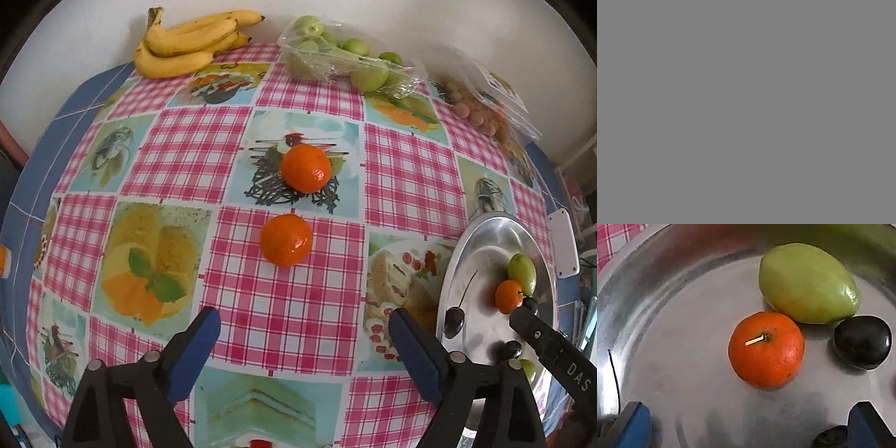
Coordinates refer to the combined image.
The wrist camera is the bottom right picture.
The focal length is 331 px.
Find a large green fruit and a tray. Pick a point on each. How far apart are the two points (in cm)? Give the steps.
Large green fruit: at (808, 285), depth ≈ 15.3 cm
Tray: at (892, 256), depth ≈ 16.6 cm
Offset in the image plane ≈ 5.4 cm
Depth offset = 16.6 - 15.3 = 1.3 cm
Distance = √(offset in the image plane² + depth offset²) = √(5.4² + 1.3²) = 5.6 cm
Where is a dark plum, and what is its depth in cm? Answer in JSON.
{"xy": [863, 340], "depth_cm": 15.0}
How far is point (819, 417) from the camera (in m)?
0.17
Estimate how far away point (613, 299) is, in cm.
17.1
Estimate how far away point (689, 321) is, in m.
0.19
